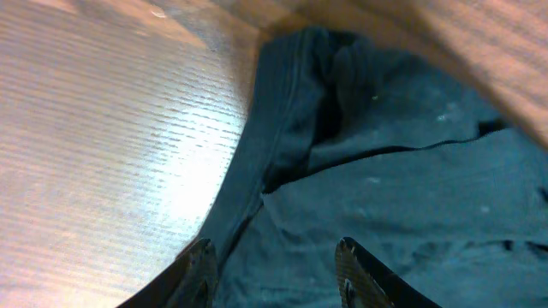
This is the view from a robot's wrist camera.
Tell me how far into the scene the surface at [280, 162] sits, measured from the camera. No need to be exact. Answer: 16cm.
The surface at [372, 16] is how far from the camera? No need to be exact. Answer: The surface at [372, 16] sits about 13cm away.
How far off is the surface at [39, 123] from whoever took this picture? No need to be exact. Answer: The camera is 15cm from the surface at [39, 123].
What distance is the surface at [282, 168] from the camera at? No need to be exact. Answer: I'd estimate 16cm.
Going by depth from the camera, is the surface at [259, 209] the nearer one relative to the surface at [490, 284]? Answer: Yes
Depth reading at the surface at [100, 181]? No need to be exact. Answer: Roughly 16cm from the viewpoint.
